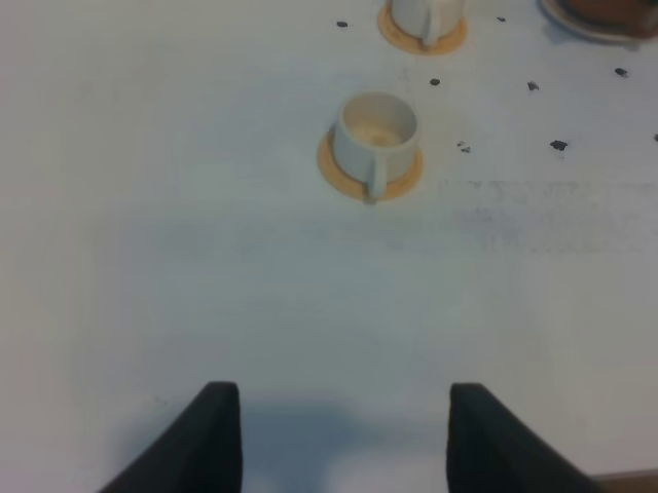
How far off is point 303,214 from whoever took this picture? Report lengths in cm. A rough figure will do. Approximately 38 centimetres.
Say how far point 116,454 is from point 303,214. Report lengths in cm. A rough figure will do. Approximately 17 centimetres.
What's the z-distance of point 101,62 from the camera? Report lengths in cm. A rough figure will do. Approximately 44 centimetres.
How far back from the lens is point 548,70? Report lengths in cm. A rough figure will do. Approximately 47 centimetres.
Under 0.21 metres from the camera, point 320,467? Nope.
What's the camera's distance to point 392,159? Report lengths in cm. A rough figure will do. Approximately 37 centimetres.
